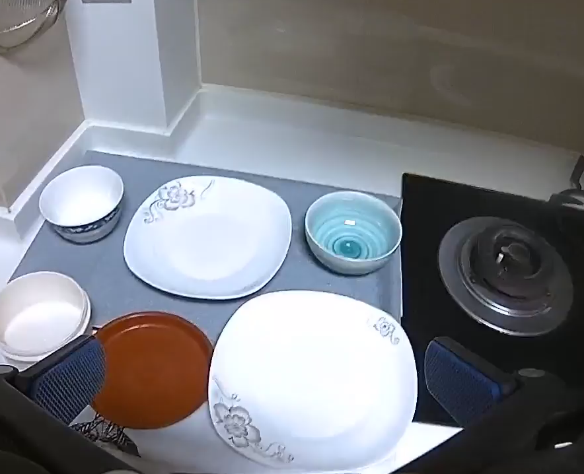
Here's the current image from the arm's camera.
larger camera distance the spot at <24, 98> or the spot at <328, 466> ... The spot at <24, 98>
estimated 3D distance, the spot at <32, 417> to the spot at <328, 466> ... 421 millimetres
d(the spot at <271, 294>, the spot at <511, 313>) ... 304 millimetres
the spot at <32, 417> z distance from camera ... 70 millimetres
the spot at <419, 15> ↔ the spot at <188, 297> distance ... 515 millimetres
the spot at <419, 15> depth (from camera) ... 661 millimetres
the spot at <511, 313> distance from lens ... 576 millimetres
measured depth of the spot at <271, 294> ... 585 millimetres
